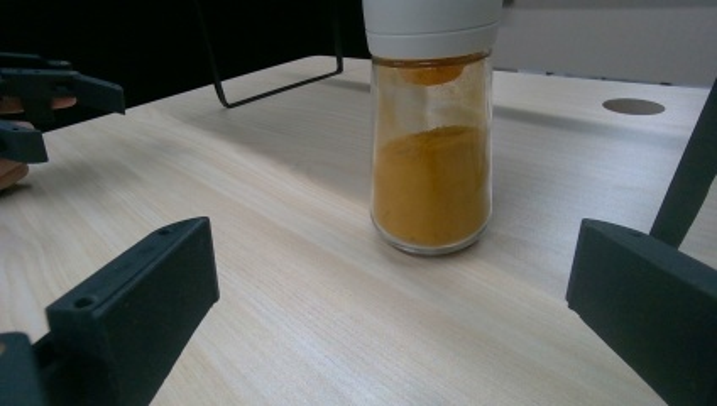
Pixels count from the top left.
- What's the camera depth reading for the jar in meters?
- 0.223 m
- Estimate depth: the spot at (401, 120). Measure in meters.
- 0.216 m
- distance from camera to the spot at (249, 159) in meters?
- 0.418 m
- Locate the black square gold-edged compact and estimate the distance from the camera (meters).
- no black square gold-edged compact in this image
